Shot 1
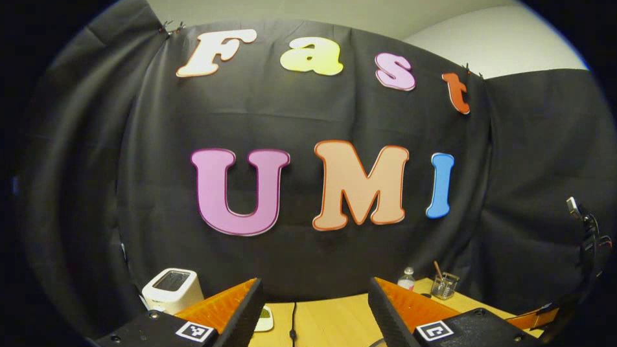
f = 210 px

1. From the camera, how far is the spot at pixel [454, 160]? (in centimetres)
70.9cm
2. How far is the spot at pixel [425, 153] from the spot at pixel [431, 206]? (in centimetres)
23.4cm
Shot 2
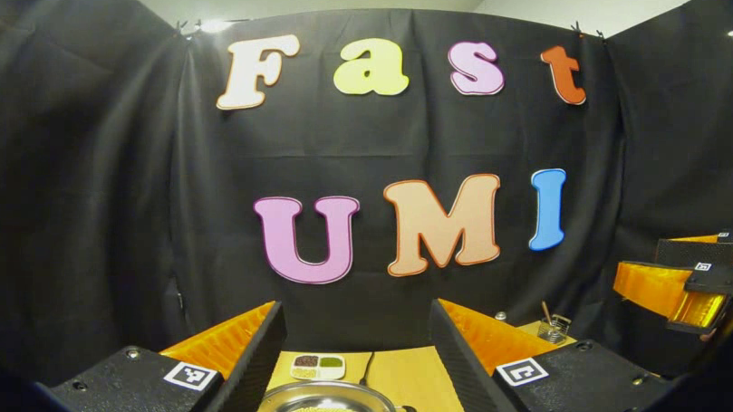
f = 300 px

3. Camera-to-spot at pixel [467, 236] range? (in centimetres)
77.7cm
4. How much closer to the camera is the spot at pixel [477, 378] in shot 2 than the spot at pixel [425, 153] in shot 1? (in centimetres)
59.8cm
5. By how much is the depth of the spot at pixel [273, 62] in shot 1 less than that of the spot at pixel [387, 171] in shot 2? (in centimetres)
15.2cm
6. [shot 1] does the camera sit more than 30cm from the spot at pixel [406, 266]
yes
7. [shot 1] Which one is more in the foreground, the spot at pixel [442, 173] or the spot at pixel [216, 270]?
the spot at pixel [216, 270]
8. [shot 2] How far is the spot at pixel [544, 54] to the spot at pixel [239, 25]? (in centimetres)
110.4cm
